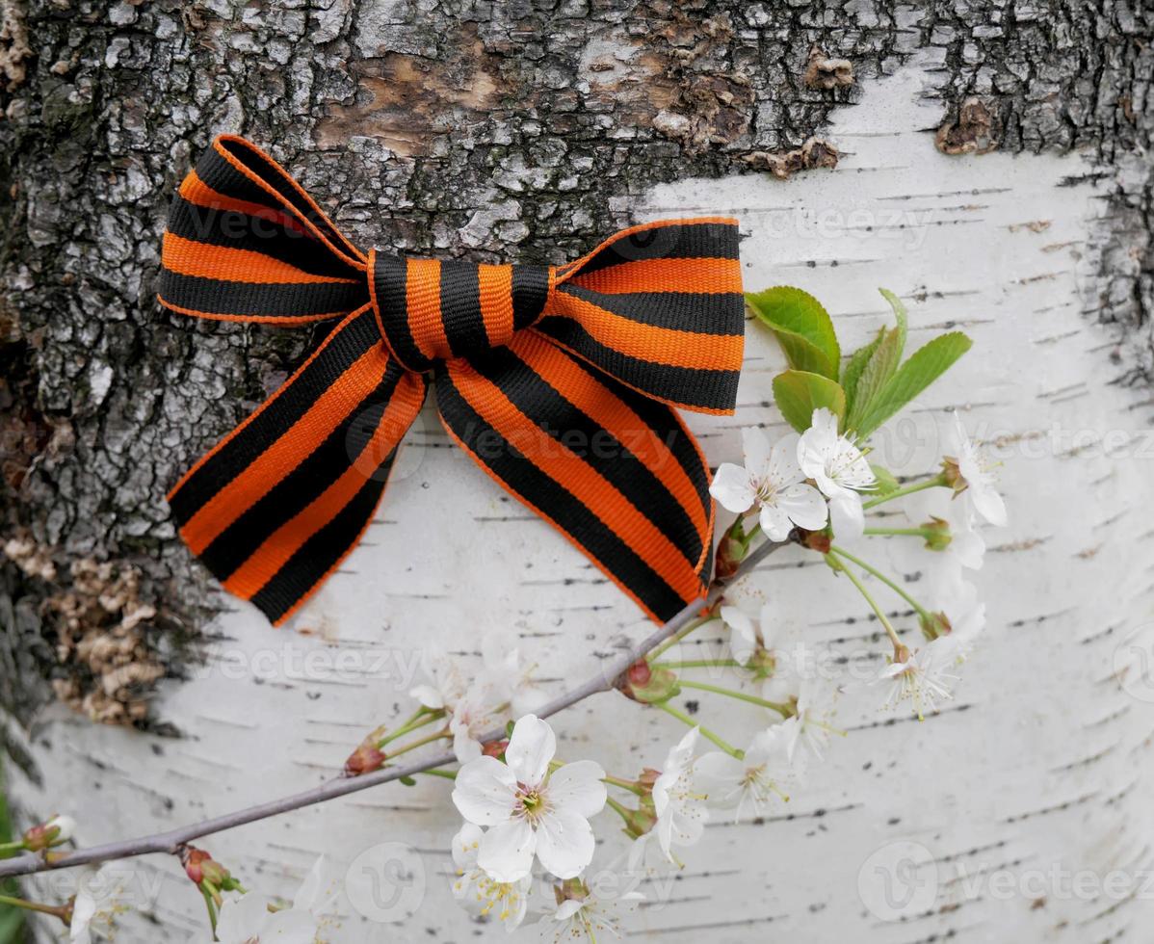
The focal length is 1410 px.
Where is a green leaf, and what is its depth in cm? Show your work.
Position in the image: (913, 379)
Edge pixels: (855, 431), (962, 333)
Apparent size = √((962 - 855)² + (431 - 333)²) = 145 px
Real size ≈ 2.5 cm
Depth = focal length × real size / apparent size = 1410 × 2.5 / 145 = 24.3 cm
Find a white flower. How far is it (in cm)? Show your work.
Position in the image: (531, 805)
Edge pixels: (513, 727), (559, 878)
Apparent size = √((559 - 513)² + (878 - 727)²) = 158 px
Real size ≈ 2.5 cm
Depth = focal length × real size / apparent size = 1410 × 2.5 / 158 = 22.3 cm
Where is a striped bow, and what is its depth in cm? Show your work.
Position in the image: (487, 367)
Edge pixels: (159, 298), (732, 408)
Apparent size = √((732 - 159)² + (408 - 298)²) = 583 px
Real size ≈ 9.8 cm
Depth = focal length × real size / apparent size = 1410 × 9.8 / 583 = 23.7 cm
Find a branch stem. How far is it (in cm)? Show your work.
Position in the image: (739, 696)
Edge pixels: (677, 680), (792, 711)
Apparent size = √((792 - 677)² + (711 - 680)²) = 119 px
Real size ≈ 2.1 cm
Depth = focal length × real size / apparent size = 1410 × 2.1 / 119 = 24.9 cm
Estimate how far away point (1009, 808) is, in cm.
27.1
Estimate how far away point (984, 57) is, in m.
0.241
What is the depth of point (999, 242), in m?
0.249
